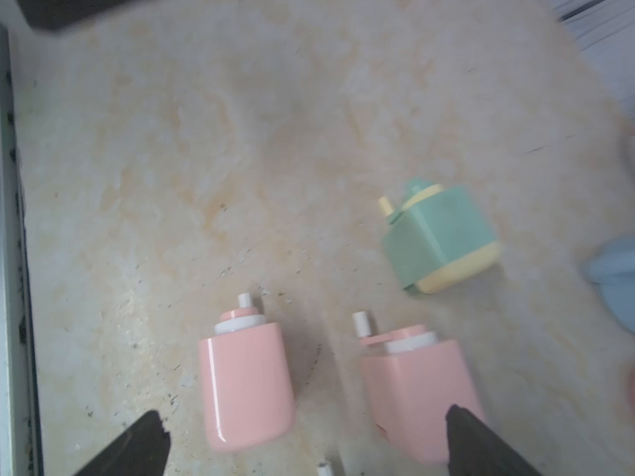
Please compute the straight-line distance between the spot at (x=569, y=29) and the spot at (x=568, y=147). Use a full sentence. Answer: A string stretched from the spot at (x=569, y=29) to the spot at (x=568, y=147) would measure 183 mm.
Depth to the spot at (x=568, y=147), please. Use a full sentence. Answer: The image puts the spot at (x=568, y=147) at a depth of 352 mm.
What's the distance between the spot at (x=295, y=301) and the spot at (x=2, y=275)? Use a full sentence. Answer: The Euclidean distance from the spot at (x=295, y=301) to the spot at (x=2, y=275) measures 245 mm.
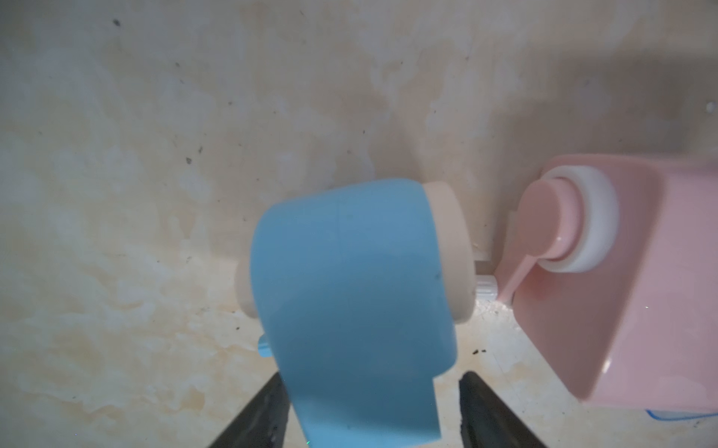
Please compute the straight-line distance between the spot at (x=459, y=124) and the spot at (x=633, y=59). Use a full sentence. Answer: A string stretched from the spot at (x=459, y=124) to the spot at (x=633, y=59) would measure 65 mm.
Depth to the spot at (x=527, y=68), please. Use a full sentence. Answer: The image puts the spot at (x=527, y=68) at a depth of 95 mm.
What's the distance between the spot at (x=220, y=108) and the spot at (x=527, y=68)? Use a full sentence. Answer: The Euclidean distance from the spot at (x=220, y=108) to the spot at (x=527, y=68) measures 121 mm.
